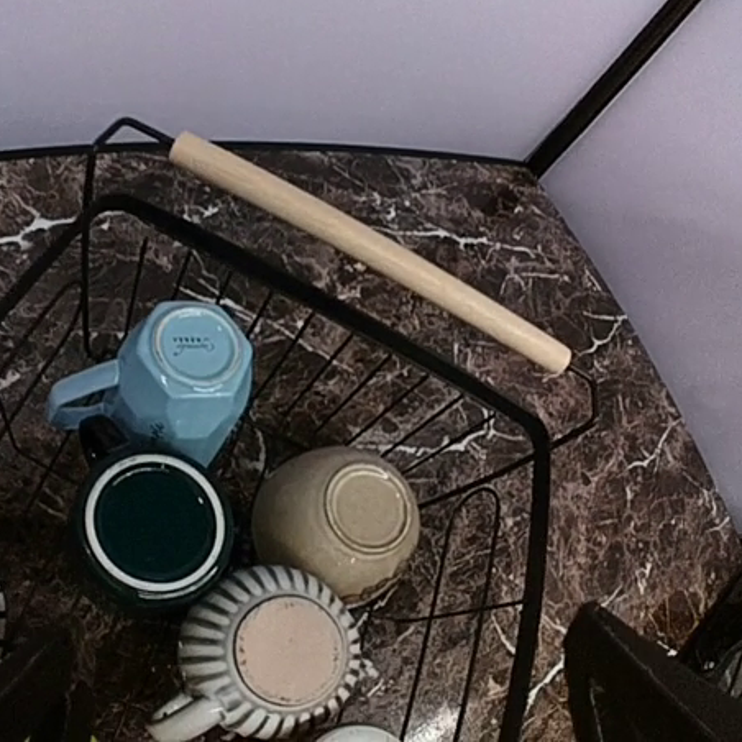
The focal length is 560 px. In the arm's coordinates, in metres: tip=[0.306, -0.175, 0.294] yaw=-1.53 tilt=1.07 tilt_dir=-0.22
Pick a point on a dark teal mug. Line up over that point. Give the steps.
Dark teal mug: at (151, 516)
Spot straight below the gripper: (140, 667)
Error right in the image ≈ -0.014 m
Error up in the image ≈ 0.072 m
Image right, in the arm's axes = (cos(yaw), sin(yaw)) = (cos(-1.53), sin(-1.53)) = (0.041, -0.999)
Image up, in the arm's axes = (-sin(yaw), cos(yaw)) = (0.999, 0.041)
Move = error right × image right + error up × image up = -0.014 × (0.041, -0.999) + 0.072 × (0.999, 0.041) = (0.071, 0.017) m
Goal = tip + move = (0.306, -0.175) + (0.071, 0.017) = (0.377, -0.158) m
Distance to move = √(0.071² + 0.017²) = 0.073 m
Lined up already (within 0.02 m)? 0.073 ≥ 0.02, so no
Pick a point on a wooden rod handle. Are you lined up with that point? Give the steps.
Wooden rod handle: at (194, 155)
Spot straight below the gripper: (140, 667)
Error right in the image ≈ -0.034 m (measured parallel to the ground, though from here the point appears right of the landing spot)
Error up in the image ≈ 0.223 m
Image right, in the arm's axes = (cos(yaw), sin(yaw)) = (cos(-1.53), sin(-1.53)) = (0.041, -0.999)
Image up, in the arm's axes = (-sin(yaw), cos(yaw)) = (0.999, 0.041)
Move = error right × image right + error up × image up = -0.034 × (0.041, -0.999) + 0.223 × (0.999, 0.041) = (0.221, 0.043) m
Goal = tip + move = (0.306, -0.175) + (0.221, 0.043) = (0.527, -0.132) m
Distance to move = √(0.221² + 0.043²) = 0.225 m
Lined up (within 0.02 m)? 0.225 ≥ 0.02, so no
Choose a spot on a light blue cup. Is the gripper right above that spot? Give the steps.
Light blue cup: at (176, 384)
Spot straight below the gripper: (140, 667)
Error right in the image ≈ -0.014 m (measured parallel to the ground, though from here the point appears right of the landing spot)
Error up in the image ≈ 0.132 m
Image right, in the arm's axes = (cos(yaw), sin(yaw)) = (cos(-1.53), sin(-1.53)) = (0.041, -0.999)
Image up, in the arm's axes = (-sin(yaw), cos(yaw)) = (0.999, 0.041)
Move = error right × image right + error up × image up = -0.014 × (0.041, -0.999) + 0.132 × (0.999, 0.041) = (0.131, 0.019) m
Goal = tip + move = (0.306, -0.175) + (0.131, 0.019) = (0.437, -0.156) m
Distance to move = √(0.131² + 0.019²) = 0.132 m
Lined up (within 0.02 m)? 0.132 ≥ 0.02, so no
